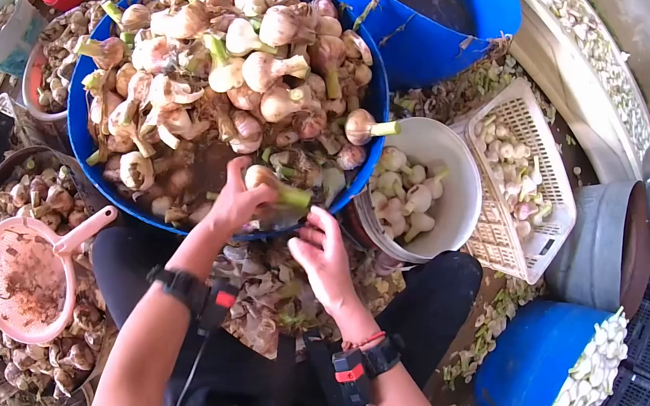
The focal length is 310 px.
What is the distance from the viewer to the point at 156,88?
1.169 feet

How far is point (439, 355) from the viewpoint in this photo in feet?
1.522

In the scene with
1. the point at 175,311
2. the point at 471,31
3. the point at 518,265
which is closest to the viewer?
the point at 175,311

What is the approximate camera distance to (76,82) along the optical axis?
40.9 cm

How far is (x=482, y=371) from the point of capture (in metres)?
1.008

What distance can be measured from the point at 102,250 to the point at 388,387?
44.8 centimetres

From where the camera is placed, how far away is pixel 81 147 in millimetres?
414

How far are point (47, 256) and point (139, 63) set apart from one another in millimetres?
402

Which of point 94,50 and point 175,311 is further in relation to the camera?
point 94,50

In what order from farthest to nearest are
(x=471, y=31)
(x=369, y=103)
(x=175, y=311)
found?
1. (x=471, y=31)
2. (x=369, y=103)
3. (x=175, y=311)

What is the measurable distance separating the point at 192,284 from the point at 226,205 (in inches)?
4.54

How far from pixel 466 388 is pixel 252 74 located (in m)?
1.391

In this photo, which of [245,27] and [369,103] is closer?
[245,27]

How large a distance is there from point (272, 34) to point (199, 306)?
369mm

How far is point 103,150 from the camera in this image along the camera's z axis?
43.7 centimetres

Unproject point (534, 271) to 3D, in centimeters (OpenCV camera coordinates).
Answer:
(69.3, 20.9, 79.9)

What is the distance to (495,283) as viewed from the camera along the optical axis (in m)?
1.079

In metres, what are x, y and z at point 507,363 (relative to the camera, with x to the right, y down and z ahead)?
(0.749, 0.603, 0.915)

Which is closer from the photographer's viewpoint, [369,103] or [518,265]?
[369,103]

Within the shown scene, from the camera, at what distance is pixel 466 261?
0.526m

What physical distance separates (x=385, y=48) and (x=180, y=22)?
528 millimetres

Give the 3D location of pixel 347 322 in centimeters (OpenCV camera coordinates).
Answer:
(3.1, 14.3, 34.9)

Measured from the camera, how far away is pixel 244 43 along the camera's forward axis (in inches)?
15.25
